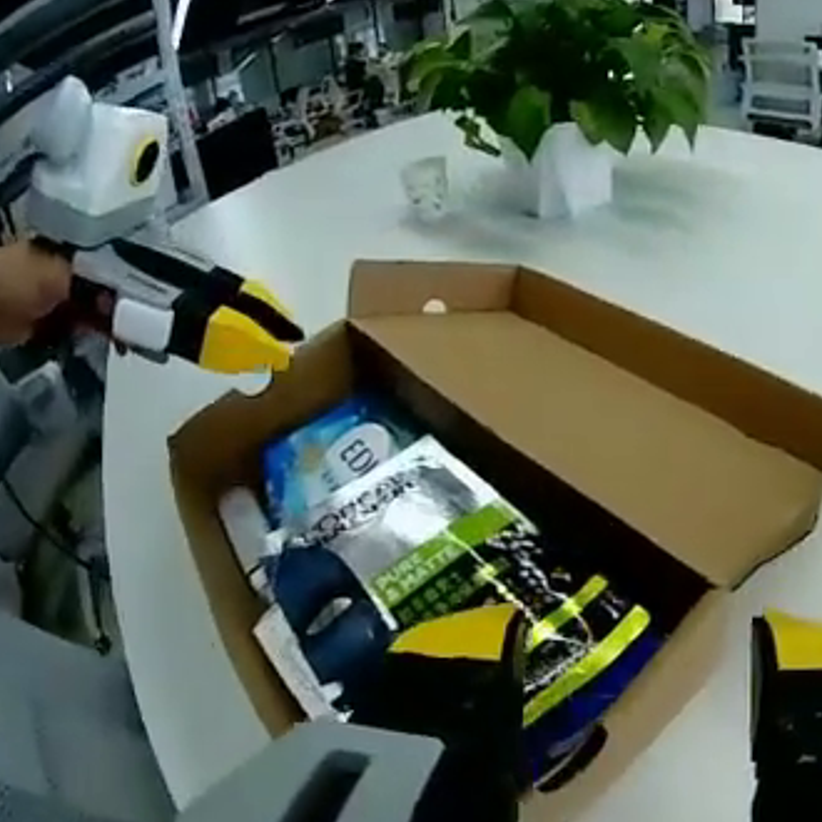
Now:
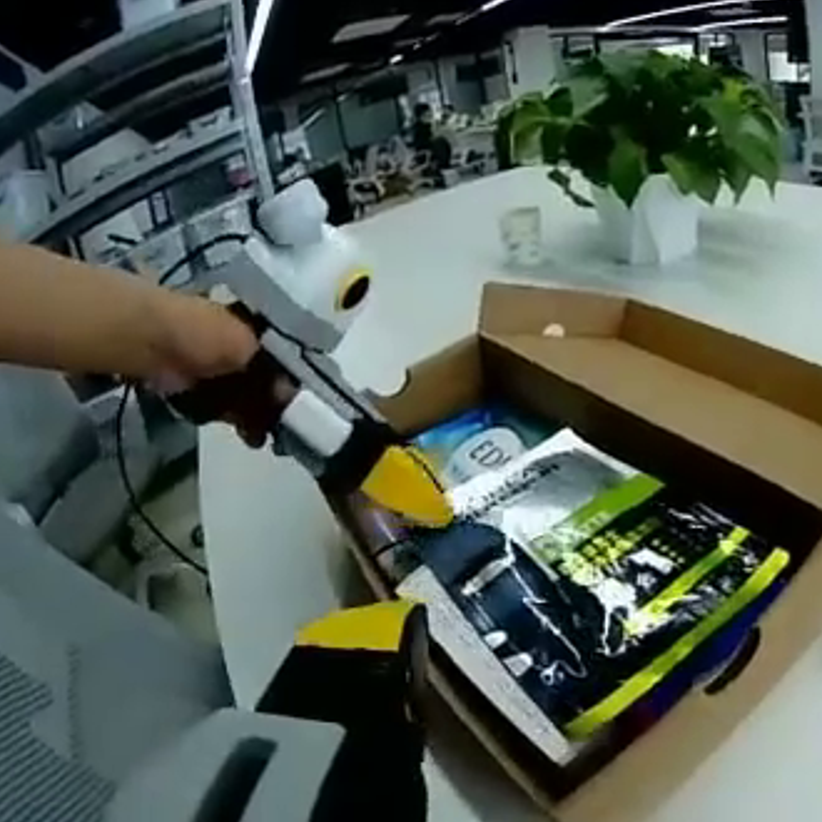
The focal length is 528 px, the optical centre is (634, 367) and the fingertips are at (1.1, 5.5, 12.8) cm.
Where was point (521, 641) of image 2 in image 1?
[357, 694]
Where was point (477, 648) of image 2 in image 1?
[318, 700]
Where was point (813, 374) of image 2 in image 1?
[720, 366]
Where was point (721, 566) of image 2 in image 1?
[574, 622]
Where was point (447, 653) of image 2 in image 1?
[299, 703]
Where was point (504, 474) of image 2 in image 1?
[358, 491]
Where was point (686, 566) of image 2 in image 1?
[534, 618]
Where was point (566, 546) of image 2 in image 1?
[407, 586]
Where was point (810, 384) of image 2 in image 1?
[716, 378]
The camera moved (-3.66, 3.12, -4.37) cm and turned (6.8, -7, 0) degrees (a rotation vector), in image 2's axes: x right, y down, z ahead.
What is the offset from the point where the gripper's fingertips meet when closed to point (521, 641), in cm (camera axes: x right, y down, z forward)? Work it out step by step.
Match in image 1: (357, 694)
Lens distortion: too large to triangulate
Depth by eye ≈ 18.6 cm
Right of the camera ≈ -4.5 cm
Down from the camera ≈ 10.9 cm
Offset = (right, down, depth) - fingertips = (-4.5, 10.9, 18.6) - (1.1, 5.5, 12.8) = (-5.6, 5.4, 5.8) cm
Between the fingers? no
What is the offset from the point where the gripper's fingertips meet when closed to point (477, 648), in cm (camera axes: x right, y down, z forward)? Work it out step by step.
Match in image 1: (318, 700)
Lens distortion: too large to triangulate
Depth by eye ≈ 18.4 cm
Right of the camera ≈ -6.3 cm
Down from the camera ≈ 11.3 cm
Offset = (right, down, depth) - fingertips = (-6.3, 11.3, 18.4) - (1.1, 5.5, 12.8) = (-7.4, 5.8, 5.6) cm
Between the fingers? no
